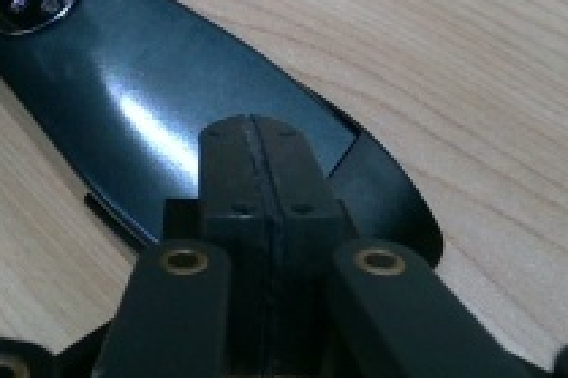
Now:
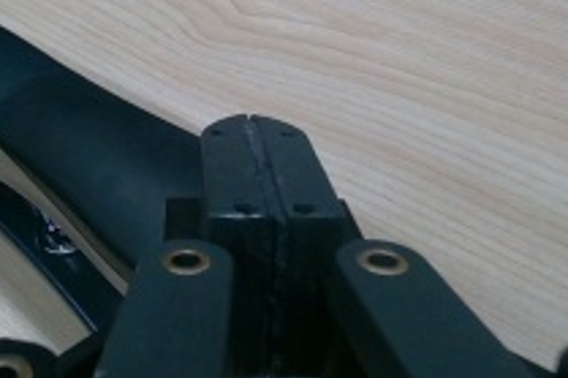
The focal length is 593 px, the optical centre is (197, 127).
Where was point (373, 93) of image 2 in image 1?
out of view
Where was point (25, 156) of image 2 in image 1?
moved
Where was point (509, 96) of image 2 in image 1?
out of view
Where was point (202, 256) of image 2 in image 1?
on the gripper
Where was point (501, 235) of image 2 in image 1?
out of view
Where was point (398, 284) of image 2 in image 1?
on the gripper
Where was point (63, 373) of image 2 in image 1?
on the gripper
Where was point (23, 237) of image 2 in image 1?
out of view
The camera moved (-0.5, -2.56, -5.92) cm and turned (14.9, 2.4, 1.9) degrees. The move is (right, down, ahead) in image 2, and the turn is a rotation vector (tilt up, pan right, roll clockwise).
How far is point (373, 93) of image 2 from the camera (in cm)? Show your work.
Same point in image 1: out of view, so can't triangulate
Depth ≈ 25.1 cm
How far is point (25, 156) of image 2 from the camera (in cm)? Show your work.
Same point in image 1: it moved, so can't triangulate
Depth ≈ 17.2 cm
